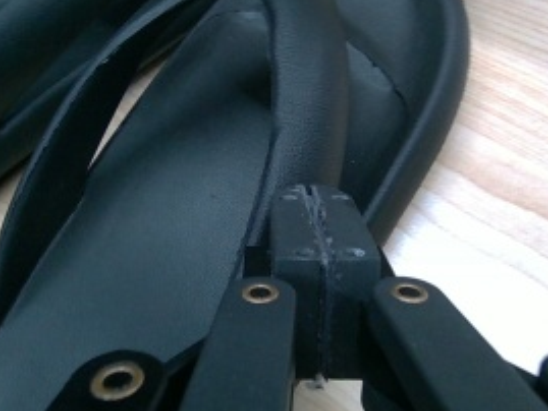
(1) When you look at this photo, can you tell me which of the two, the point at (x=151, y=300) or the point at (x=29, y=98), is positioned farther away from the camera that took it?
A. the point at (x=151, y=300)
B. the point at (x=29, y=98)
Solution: B
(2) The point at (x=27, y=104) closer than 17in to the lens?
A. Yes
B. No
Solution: A
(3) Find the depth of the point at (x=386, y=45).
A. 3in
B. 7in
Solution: B
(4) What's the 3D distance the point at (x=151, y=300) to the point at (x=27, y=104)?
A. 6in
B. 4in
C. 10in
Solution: B
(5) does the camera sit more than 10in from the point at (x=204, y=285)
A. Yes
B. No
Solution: B
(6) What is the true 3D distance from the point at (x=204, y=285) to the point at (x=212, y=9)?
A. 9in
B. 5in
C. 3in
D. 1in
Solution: B
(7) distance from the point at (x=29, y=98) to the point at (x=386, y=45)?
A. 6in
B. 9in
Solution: A
